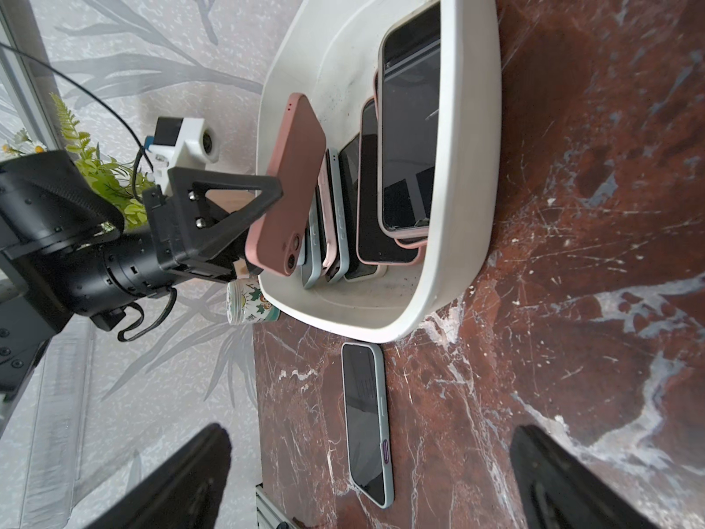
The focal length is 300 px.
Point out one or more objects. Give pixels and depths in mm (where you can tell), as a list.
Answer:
- small printed cup [251,303]: 566 mm
- pink-cased phone [289,182]
- off-white storage box [469,182]: 153 mm

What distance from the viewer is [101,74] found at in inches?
21.30

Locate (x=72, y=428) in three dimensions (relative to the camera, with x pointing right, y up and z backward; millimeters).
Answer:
(-565, -310, -634)

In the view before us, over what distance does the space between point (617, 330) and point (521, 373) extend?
0.060 meters

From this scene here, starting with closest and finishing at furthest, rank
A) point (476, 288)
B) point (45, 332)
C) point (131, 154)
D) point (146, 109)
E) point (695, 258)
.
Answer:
point (695, 258) < point (476, 288) < point (45, 332) < point (146, 109) < point (131, 154)

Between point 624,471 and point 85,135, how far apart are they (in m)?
0.707

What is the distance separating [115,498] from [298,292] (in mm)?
639

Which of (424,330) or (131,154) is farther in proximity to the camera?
(131,154)

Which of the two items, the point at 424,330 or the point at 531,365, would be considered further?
the point at 424,330

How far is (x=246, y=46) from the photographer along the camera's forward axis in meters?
0.525

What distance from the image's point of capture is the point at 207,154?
302 millimetres

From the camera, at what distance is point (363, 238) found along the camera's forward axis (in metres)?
0.290

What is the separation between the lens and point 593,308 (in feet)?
0.499

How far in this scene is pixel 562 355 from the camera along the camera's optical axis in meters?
0.165

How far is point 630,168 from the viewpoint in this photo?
0.457 feet

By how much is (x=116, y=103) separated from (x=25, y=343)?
53.3cm

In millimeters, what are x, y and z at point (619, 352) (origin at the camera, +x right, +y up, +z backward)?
(136, -42, -142)

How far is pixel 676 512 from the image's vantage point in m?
0.124
